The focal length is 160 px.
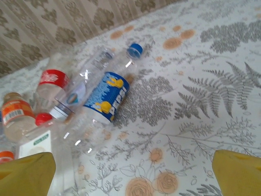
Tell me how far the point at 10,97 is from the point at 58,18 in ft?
0.872

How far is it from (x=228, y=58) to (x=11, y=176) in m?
0.336

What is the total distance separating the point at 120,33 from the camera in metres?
0.461

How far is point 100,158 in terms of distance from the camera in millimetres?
264

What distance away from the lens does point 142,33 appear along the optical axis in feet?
1.393

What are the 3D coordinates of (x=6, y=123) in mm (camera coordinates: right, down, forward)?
(-237, 49, 299)

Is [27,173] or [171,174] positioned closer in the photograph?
[27,173]

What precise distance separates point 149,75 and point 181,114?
0.361ft

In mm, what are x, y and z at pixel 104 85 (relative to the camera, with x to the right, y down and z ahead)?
(-46, -22, 271)

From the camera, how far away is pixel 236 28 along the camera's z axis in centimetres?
32.1

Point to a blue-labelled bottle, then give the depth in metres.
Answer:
[106,95], 0.263 metres

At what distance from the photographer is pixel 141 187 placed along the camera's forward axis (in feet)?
0.720

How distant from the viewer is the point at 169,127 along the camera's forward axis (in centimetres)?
25.4

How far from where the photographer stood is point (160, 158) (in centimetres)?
23.2

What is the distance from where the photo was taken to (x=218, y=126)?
9.04 inches

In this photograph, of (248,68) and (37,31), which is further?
(37,31)

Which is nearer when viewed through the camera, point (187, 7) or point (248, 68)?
point (248, 68)

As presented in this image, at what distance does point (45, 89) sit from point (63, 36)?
0.873 feet
